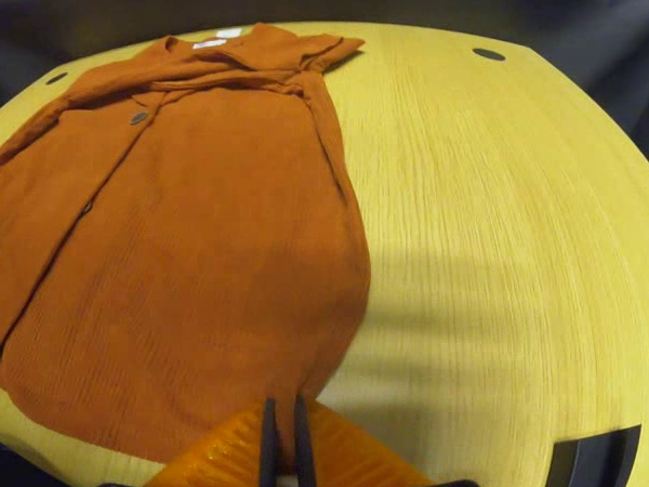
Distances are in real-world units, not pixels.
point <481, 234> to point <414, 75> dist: 26.5cm
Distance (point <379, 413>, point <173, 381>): 9.8cm
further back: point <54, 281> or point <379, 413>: point <54, 281>
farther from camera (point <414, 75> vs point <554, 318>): point <414, 75>
